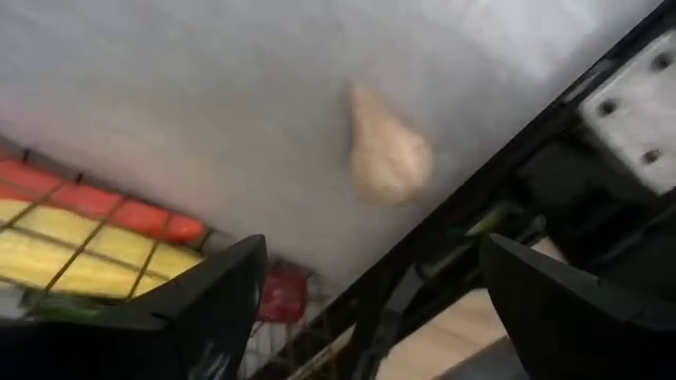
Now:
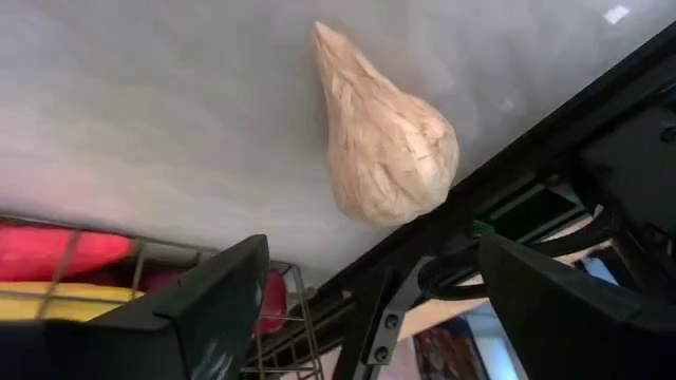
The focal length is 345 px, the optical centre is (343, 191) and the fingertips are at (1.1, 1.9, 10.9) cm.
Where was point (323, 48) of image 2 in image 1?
[357, 98]
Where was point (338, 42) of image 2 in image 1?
[366, 96]
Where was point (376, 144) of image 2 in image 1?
[382, 146]
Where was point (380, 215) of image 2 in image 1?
[383, 188]
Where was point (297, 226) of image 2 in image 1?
[325, 231]
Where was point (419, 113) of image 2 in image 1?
[409, 133]
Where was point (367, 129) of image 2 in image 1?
[377, 139]
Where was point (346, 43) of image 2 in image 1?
[370, 96]
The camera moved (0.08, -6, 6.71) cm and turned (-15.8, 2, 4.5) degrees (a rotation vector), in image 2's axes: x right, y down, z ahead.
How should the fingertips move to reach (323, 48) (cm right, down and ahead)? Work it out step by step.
Match in image 1: (357, 98)
Lens distortion: small
Without the rotation = (357, 98) rotated by (15.8, -2, -4.5) degrees = (334, -16)
Disparity in y = -16 − 48 = -64 px
Pixels from centre = -16 − 191 = -207 px
Depth = (focal length × move down − pixels from centre × move ahead) ÷ disparity = (345 × (-6) − (-207) × 6.71) ÷ (-64) = (-2070 − (-1388.97)) ÷ (-64) = -681.03 ÷ (-64) = 10.6 cm
Right of the camera = (x − centre x) × depth ÷ focal length = (323 − 343) × 10.6 ÷ 345 = -0.6 cm
Down from the camera = (y − centre y) × depth ÷ focal length = (48 − 191) × 10.6 ÷ 345 = -4.4 cm
From the fingertips = (right, down, depth) − fingertips = (-0.6, -4.4, 10.6) − (1.1, 1.9, 10.9) = (-1.7, -6.3, -0.3) cm
Between the fingers? no
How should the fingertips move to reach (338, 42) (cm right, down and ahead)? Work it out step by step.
Match in image 1: (366, 96)
Lens distortion: small
Without the rotation = (366, 96) rotated by (15.8, -2, -4.5) degrees = (343, -19)
Disparity in y = -19 − 42 = -61 px
Pixels from centre = -19 − 191 = -210 px
Depth = (focal length × move down − pixels from centre × move ahead) ÷ disparity = (345 × (-6) − (-210) × 6.71) ÷ (-61) = (-2070 − (-1409.1)) ÷ (-61) = -660.9 ÷ (-61) = 10.8 cm
Right of the camera = (x − centre x) × depth ÷ focal length = (338 − 343) × 10.8 ÷ 345 = -0.2 cm
Down from the camera = (y − centre y) × depth ÷ focal length = (42 − 191) × 10.8 ÷ 345 = -4.7 cm
From the fingertips = (right, down, depth) − fingertips = (-0.2, -4.7, 10.8) − (1.1, 1.9, 10.9) = (-1.3, -6.6, -0.1) cm
Between the fingers? no
